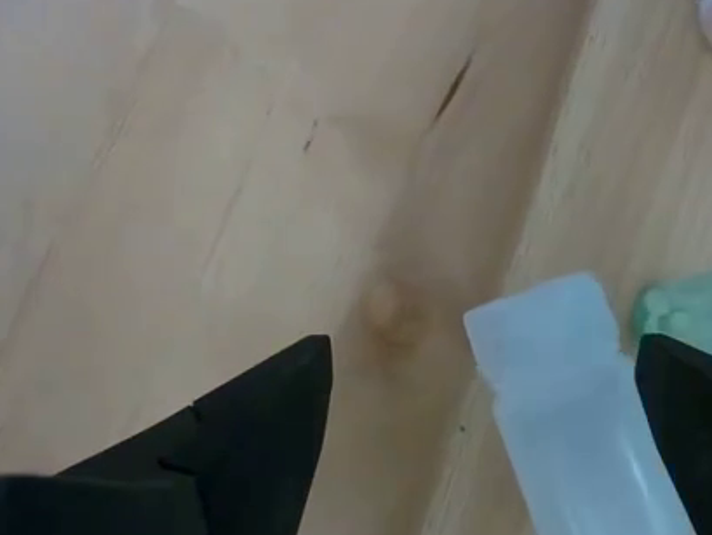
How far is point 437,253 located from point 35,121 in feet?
0.457

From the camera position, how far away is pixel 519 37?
19.7cm

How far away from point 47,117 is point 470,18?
0.483 ft

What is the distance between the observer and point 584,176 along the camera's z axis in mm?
146

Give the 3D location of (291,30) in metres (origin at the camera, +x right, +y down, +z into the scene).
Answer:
(-0.022, -0.082, 0.199)

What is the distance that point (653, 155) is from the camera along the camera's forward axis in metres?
0.147

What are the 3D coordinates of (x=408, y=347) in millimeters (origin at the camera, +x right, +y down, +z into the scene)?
(18, 27, 188)

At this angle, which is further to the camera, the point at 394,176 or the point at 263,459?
the point at 394,176

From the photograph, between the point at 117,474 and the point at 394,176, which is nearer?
the point at 117,474

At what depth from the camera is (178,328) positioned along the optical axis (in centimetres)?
19.1

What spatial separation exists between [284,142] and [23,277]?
94 millimetres

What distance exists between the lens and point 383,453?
0.606ft

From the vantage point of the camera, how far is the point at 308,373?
0.309 feet

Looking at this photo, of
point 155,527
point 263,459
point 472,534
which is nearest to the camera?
point 155,527

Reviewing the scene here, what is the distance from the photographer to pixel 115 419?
18.9 cm

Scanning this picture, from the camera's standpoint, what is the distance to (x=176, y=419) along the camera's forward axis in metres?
0.075

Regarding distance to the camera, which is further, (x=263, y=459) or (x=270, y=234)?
(x=270, y=234)

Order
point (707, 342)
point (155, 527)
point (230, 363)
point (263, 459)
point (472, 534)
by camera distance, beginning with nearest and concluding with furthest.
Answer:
point (155, 527), point (263, 459), point (707, 342), point (472, 534), point (230, 363)

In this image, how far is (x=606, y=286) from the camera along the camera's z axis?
14.4cm

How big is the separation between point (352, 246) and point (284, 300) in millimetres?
29

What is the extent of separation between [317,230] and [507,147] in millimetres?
72

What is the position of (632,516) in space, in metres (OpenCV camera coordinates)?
(0.062, 0.056, 0.118)

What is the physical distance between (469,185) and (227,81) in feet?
0.295
